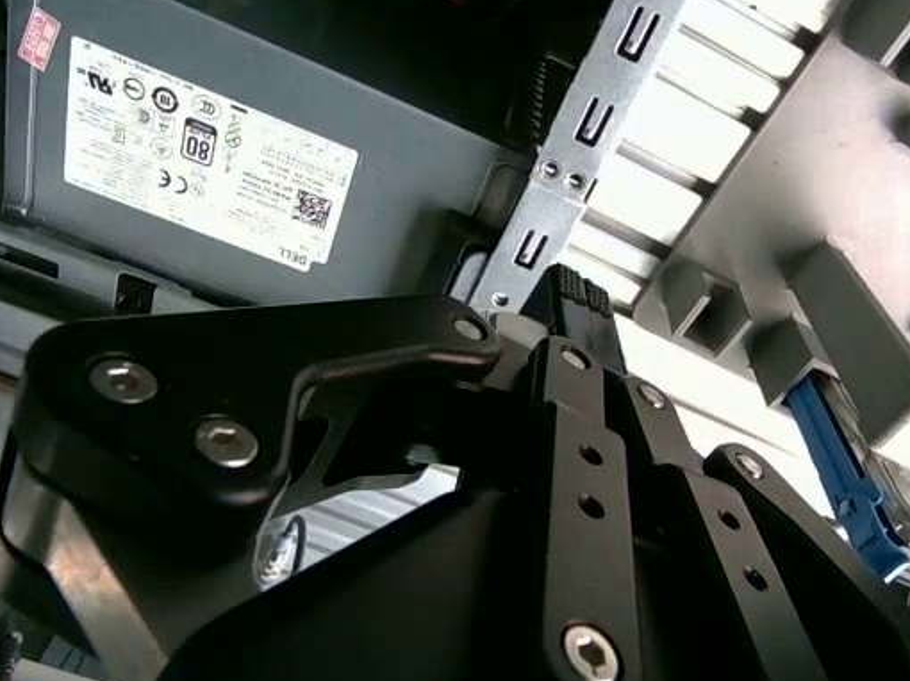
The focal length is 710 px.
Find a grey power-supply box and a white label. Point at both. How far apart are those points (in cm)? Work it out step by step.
Grey power-supply box: pixel (248, 122), depth: about 19.0 cm
White label: pixel (161, 145), depth: about 19.4 cm
Gap across the image: about 2.7 cm
Depth gap = 19.4 - 19.0 = 0.4 cm
Distance = sqrt(gap across the image^2 + depth gap^2) = sqrt(2.7^2 + 0.4^2) = 2.7 cm
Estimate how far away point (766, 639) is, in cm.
7.4
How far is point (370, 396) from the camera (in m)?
0.100
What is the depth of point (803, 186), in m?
0.348
